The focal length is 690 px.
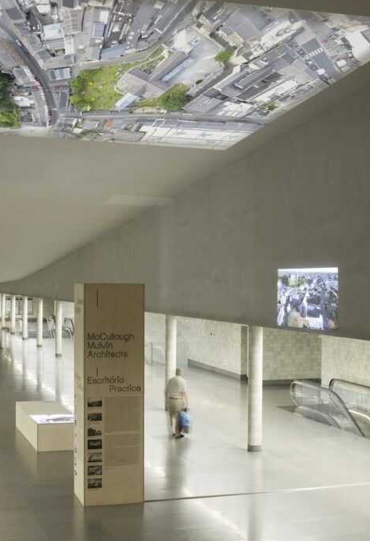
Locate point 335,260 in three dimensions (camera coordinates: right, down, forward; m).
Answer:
(2.26, -0.15, 10.30)

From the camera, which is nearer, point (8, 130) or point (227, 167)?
point (8, 130)

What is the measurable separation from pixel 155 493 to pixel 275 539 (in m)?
3.00

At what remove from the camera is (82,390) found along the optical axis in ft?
37.3

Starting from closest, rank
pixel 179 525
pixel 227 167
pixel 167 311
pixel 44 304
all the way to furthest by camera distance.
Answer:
pixel 179 525 < pixel 227 167 < pixel 167 311 < pixel 44 304

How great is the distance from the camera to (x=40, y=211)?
18.0 m

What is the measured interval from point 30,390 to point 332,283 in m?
17.5

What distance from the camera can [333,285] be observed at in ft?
33.6

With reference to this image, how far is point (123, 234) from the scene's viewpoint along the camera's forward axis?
21.6 meters

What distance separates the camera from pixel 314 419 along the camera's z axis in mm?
20540

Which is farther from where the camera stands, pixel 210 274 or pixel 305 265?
pixel 210 274

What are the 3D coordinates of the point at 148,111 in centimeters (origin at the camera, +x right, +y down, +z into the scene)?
(-54, -234, 1008)

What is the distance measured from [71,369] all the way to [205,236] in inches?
733

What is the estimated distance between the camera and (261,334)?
1546 centimetres

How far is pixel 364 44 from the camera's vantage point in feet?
25.1

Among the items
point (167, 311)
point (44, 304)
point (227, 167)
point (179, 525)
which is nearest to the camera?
point (179, 525)

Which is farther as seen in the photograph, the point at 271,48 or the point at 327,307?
the point at 327,307

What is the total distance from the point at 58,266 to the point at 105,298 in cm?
2056

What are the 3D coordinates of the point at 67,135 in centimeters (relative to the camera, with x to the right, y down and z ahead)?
(-195, -225, 1139)

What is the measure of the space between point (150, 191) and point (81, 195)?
1.64 metres

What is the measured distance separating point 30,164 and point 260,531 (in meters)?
7.83

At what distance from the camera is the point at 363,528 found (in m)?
10.2

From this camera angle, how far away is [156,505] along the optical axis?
37.3ft
